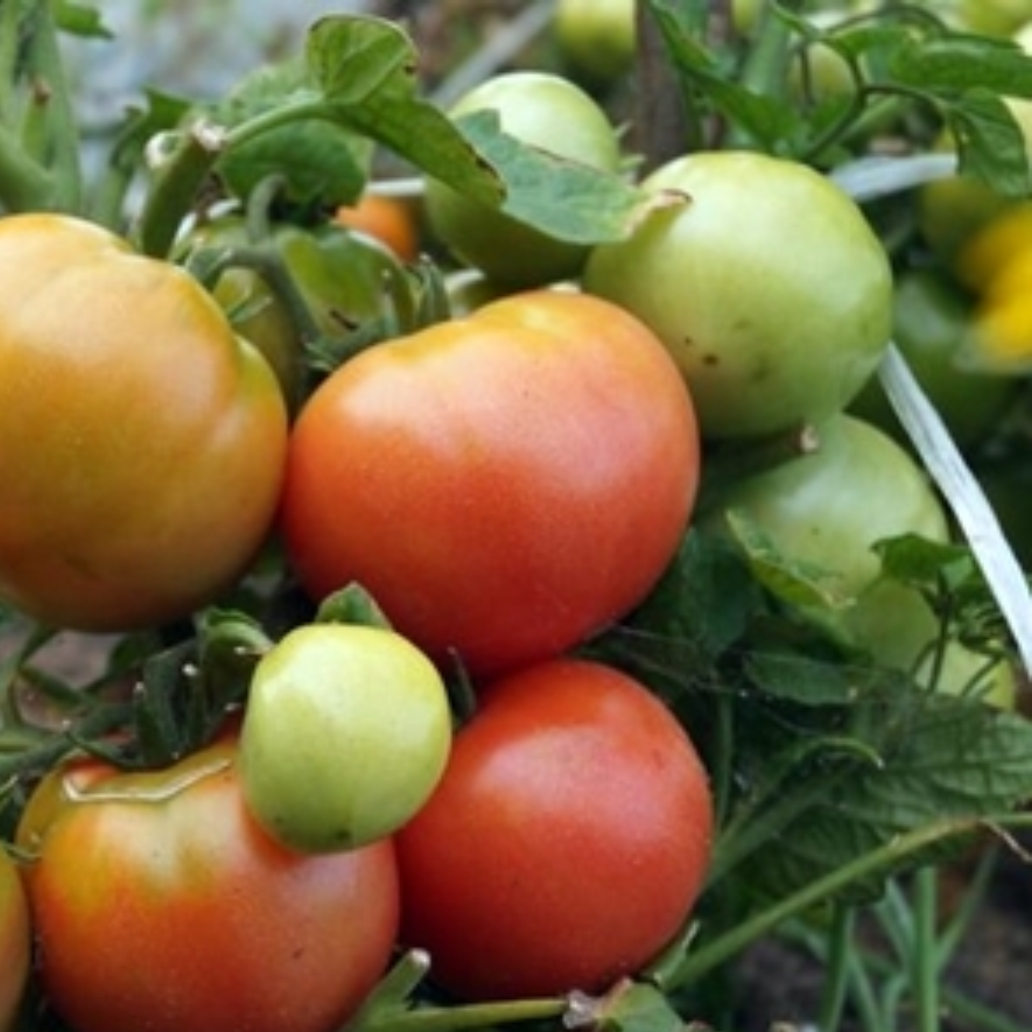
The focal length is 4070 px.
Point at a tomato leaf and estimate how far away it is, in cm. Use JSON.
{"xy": [467, 145], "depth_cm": 74.8}
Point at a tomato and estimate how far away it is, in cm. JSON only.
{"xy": [498, 477], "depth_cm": 72.5}
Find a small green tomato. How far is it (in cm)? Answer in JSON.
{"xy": [341, 736], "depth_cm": 67.8}
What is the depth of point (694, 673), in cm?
78.2
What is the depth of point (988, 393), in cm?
88.0
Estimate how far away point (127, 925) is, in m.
0.713
